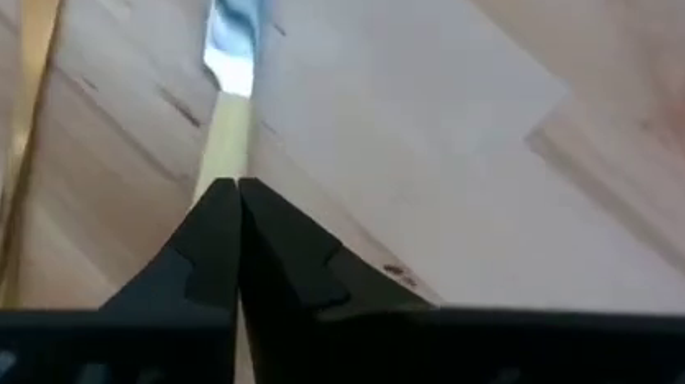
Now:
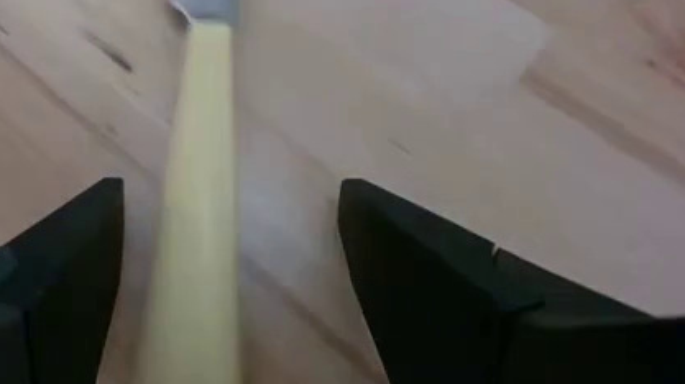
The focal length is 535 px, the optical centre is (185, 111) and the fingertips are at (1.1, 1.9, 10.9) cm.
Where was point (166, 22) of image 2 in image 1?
[211, 83]
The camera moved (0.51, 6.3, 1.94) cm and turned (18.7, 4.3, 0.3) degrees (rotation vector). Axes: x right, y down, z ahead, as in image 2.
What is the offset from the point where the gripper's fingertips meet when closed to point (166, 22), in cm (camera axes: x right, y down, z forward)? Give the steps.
Match in image 1: (211, 83)
Lens distortion: small
Without the rotation = (211, 83) rotated by (-18.7, -4.3, -0.3) degrees = (171, 261)
Shift in y = 261 - 22 = 239 px
Pixels from centre = 261 - 111 = 150 px
Depth = (focal length × move down - pixels from centre × move ahead) / shift = (535 × 6.3 - 150 × 1.94) / 239 = (3370.5 - 291) / 239 = 3079.5 / 239 = 12.9 cm
Right of the camera = (x - centre x) × depth / focal length = (166 - 185) × 12.9 / 535 = -0.5 cm
Down from the camera = (y - centre y) × depth / focal length = (22 - 111) × 12.9 / 535 = -2.1 cm
From the fingertips = (right, down, depth) - fingertips = (-0.5, -2.1, 12.9) - (1.1, 1.9, 10.9) = (-1.6, -4.0, 2.0) cm
Between the fingers? no
